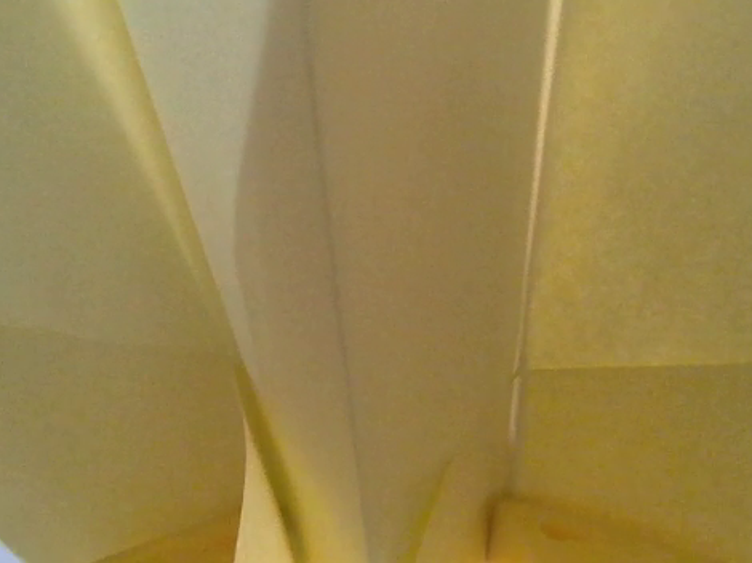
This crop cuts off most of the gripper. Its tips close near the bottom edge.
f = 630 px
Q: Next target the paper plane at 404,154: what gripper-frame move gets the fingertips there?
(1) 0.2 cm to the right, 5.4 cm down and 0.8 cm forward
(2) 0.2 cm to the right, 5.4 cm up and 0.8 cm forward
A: 2
